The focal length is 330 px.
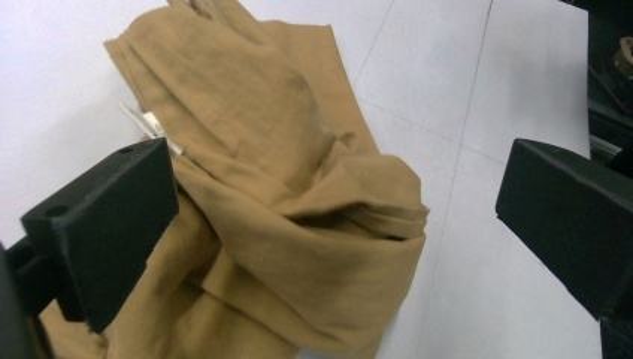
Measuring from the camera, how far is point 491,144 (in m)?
0.25

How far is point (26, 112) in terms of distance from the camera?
196 mm

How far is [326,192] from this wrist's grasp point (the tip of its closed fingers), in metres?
0.02

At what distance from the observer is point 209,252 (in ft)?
0.50

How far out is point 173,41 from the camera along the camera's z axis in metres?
0.14

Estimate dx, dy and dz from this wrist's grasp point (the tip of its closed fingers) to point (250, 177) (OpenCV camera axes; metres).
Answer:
(-0.031, 0.004, 0.020)

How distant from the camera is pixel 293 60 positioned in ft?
0.81

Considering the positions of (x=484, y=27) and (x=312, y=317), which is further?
(x=484, y=27)

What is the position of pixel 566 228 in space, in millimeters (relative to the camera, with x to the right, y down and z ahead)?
(54, 10, 70)

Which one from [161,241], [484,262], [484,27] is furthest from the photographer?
[484,27]

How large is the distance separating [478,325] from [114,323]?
0.605 feet

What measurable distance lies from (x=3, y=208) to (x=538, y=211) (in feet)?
0.78

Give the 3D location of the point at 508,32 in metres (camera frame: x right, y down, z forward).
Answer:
(0.191, -0.147, 0.321)

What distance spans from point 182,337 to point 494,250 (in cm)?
18.9

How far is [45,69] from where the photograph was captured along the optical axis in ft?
0.69

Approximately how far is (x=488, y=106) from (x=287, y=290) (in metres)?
0.23

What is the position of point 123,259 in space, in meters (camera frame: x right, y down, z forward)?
(-0.040, 0.017, 0.067)

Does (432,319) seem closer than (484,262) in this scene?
Yes

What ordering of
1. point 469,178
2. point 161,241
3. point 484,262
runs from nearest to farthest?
point 161,241 → point 484,262 → point 469,178

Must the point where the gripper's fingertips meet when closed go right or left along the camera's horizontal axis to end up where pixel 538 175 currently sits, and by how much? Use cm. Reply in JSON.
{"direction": "right", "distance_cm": 4.8}

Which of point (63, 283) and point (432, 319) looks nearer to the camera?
point (63, 283)

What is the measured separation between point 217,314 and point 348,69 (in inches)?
7.80

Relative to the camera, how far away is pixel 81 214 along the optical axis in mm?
56

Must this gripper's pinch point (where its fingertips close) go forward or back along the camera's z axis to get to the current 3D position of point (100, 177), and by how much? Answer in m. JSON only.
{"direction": "back", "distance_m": 0.042}

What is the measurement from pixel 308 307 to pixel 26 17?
278 mm

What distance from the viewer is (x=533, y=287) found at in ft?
0.67

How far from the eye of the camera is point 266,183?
0.13 m
